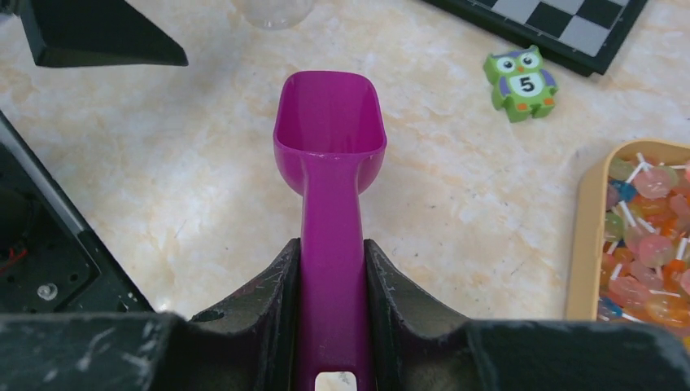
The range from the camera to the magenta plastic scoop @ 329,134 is 226 mm.
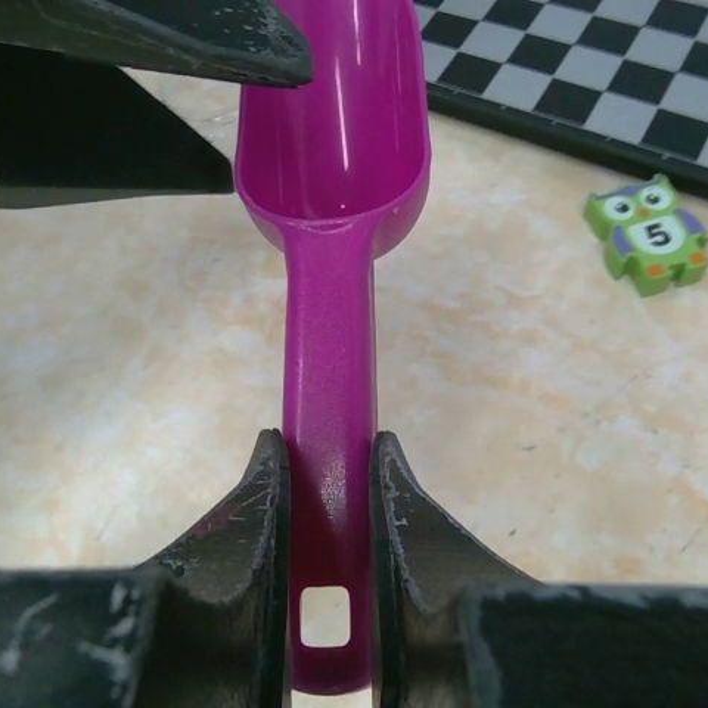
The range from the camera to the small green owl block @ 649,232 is 364 mm.
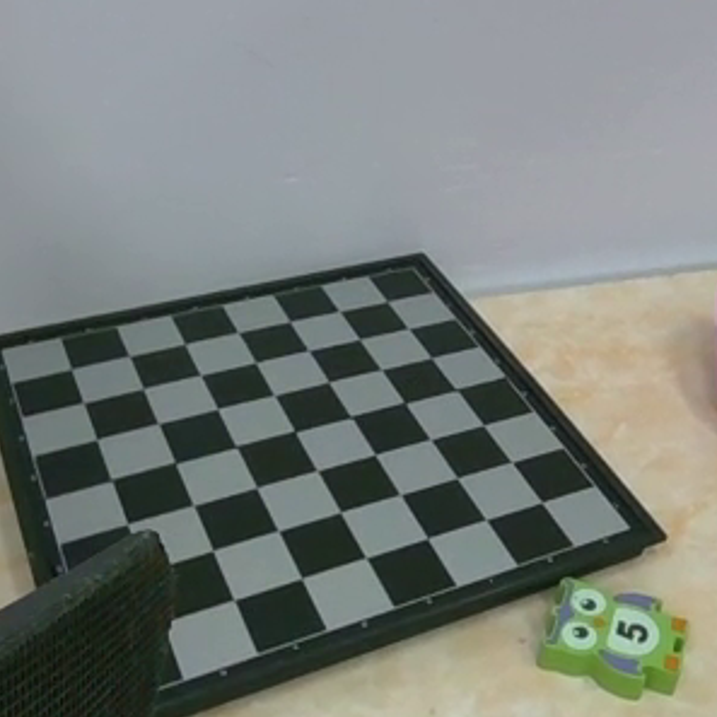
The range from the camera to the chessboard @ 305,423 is 624 mm.
